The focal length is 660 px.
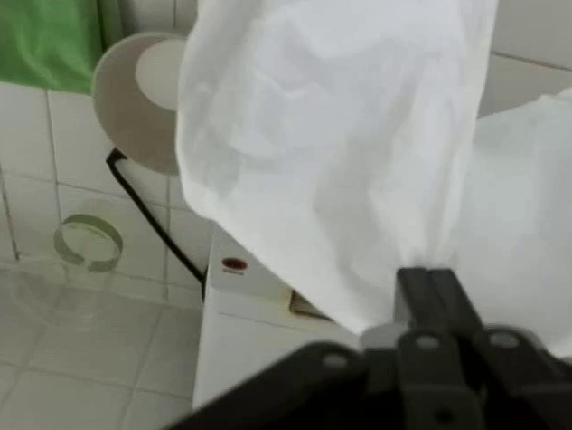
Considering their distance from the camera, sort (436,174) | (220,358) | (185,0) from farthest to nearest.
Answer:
(185,0)
(220,358)
(436,174)

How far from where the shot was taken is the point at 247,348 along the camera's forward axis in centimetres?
46.1

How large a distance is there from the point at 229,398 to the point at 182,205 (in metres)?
0.559

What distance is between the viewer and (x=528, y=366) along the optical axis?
0.117 m

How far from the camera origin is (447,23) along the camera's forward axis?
16.1cm

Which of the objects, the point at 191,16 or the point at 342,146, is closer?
the point at 342,146

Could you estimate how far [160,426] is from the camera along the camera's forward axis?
2.130 feet

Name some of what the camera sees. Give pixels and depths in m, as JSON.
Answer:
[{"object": "cloth", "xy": [334, 111], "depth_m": 0.168}]

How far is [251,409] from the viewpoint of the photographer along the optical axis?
0.105 metres

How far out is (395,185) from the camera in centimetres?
16.6

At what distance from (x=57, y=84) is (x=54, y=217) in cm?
17.6

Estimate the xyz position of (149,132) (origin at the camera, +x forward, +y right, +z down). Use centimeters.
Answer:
(56.0, -11.3, -6.8)

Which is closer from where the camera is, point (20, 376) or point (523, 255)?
point (523, 255)

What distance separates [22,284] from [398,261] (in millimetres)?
670

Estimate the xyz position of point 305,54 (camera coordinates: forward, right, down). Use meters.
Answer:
(0.167, 0.005, -0.040)

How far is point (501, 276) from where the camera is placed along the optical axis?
0.170 meters

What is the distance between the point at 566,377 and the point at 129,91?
482 millimetres

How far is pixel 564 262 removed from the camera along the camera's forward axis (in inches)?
6.77
